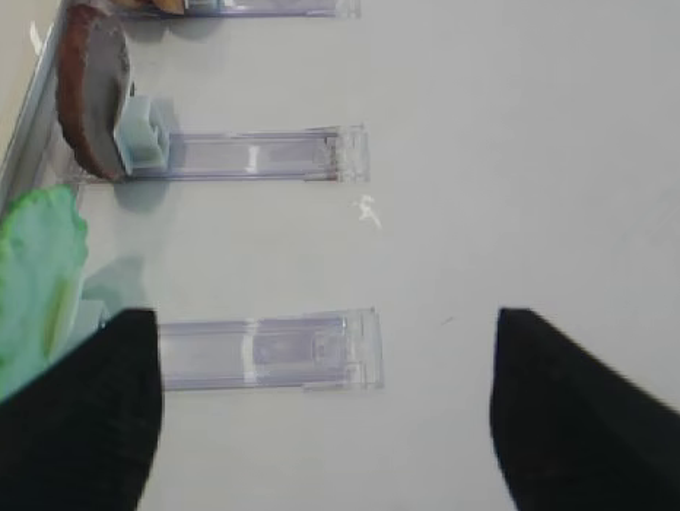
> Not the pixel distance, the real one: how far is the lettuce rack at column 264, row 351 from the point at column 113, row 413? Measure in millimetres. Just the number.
254
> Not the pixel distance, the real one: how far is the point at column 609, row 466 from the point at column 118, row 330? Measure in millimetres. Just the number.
69
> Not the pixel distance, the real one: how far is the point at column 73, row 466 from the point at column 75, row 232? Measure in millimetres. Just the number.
263
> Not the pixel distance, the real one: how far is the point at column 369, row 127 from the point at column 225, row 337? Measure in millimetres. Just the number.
161
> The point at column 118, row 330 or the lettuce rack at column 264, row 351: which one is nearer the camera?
point at column 118, row 330
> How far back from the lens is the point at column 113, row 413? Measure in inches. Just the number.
4
